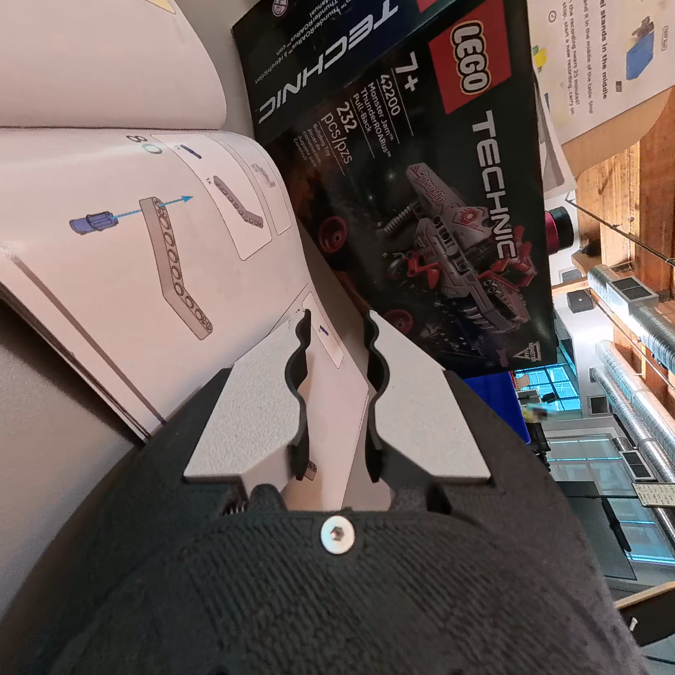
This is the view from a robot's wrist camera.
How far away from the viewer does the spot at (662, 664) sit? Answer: From the lens, the spot at (662, 664) is about 3.791 meters away.
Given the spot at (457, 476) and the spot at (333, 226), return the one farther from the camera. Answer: Of the spot at (457, 476) and the spot at (333, 226), the one with the larger depth is the spot at (333, 226).
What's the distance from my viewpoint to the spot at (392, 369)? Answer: Relative to the camera, the spot at (392, 369) sits at a depth of 0.093 meters.
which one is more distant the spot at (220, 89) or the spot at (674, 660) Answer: Out of the spot at (220, 89) and the spot at (674, 660), the one further from the camera is the spot at (674, 660).
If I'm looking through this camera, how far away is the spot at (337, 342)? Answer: The distance between the lens and the spot at (337, 342) is 0.202 meters.
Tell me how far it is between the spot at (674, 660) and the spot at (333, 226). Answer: Measured in 3D, the distance from the spot at (674, 660) to the spot at (333, 226) is 7.194 meters.
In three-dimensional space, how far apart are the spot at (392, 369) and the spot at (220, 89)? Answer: The spot at (392, 369) and the spot at (220, 89) sit about 0.150 meters from each other.
